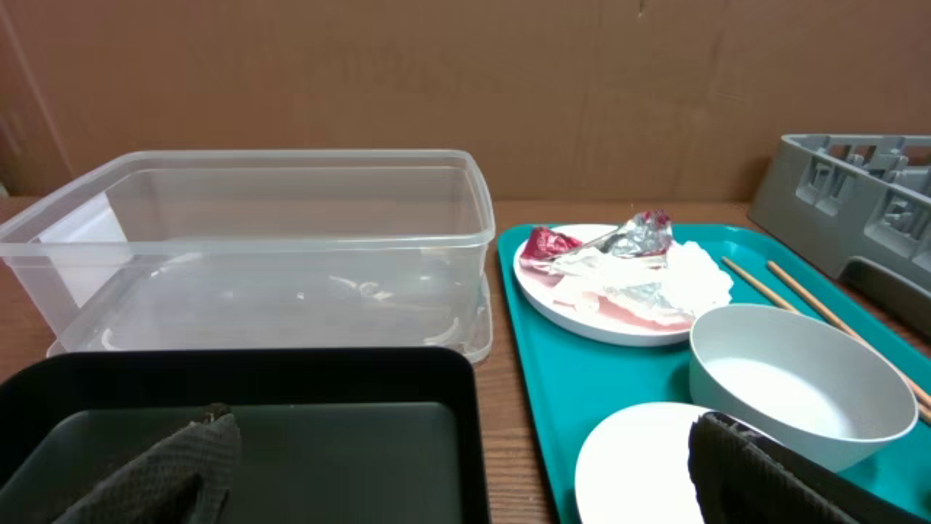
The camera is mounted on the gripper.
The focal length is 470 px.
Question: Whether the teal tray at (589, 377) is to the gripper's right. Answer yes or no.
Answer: Yes.

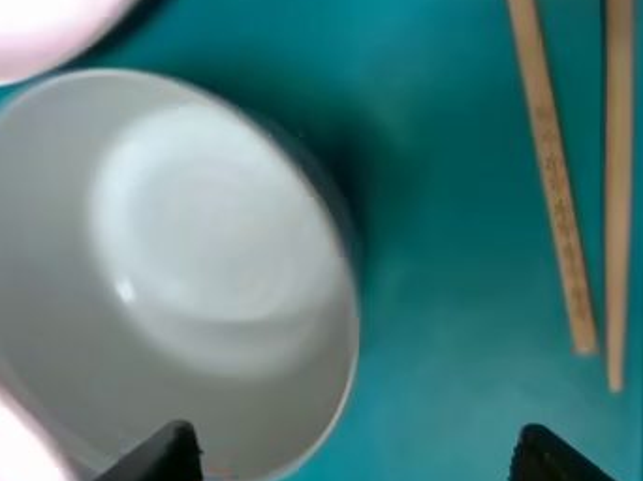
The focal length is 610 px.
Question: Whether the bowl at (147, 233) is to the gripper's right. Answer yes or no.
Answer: No.

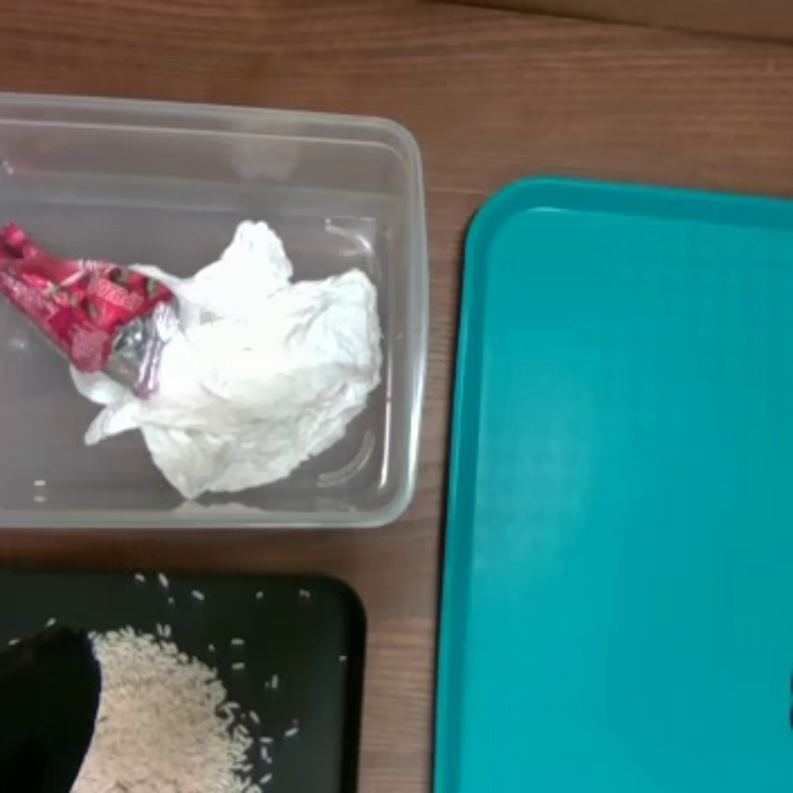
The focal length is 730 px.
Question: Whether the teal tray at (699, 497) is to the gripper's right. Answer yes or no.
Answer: Yes.

